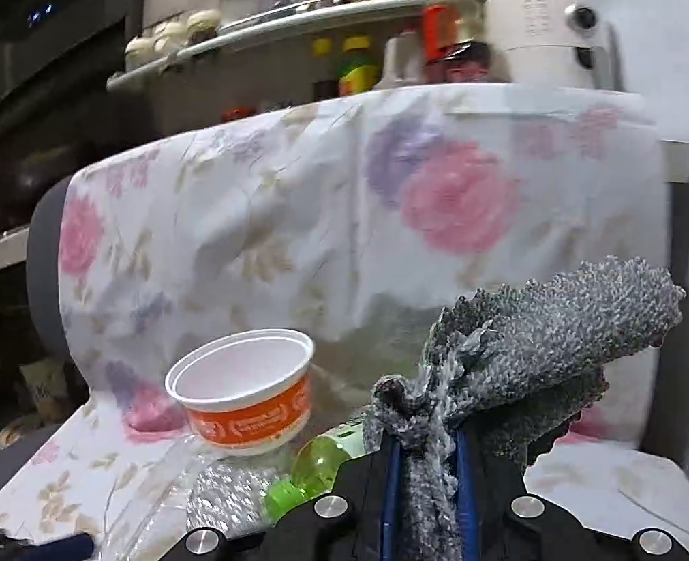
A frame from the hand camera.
- Could you estimate how far the surface at (370, 542) is from the camera? (in metres)
- Approximately 0.064 m.
- How far back from the lens is the surface at (129, 212)? (in metres)
- Approximately 0.472 m.
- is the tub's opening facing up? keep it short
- Yes, it's facing up.
- Checking: how far is the flower-print seat cover seen at (300, 211) from the surface at (370, 542)? (in metres)
- Approximately 0.372 m.
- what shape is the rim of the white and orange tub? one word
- Round
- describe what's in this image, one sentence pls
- A gripper holds a fuzzy grey cloth in front of a flower-print cover, with an empty tub, a green bottle and clear plastic packaging nearby and a shelf of bottles behind.
- Let me know the depth of the surface at (212, 439). (in metres)
- Approximately 0.342 m.
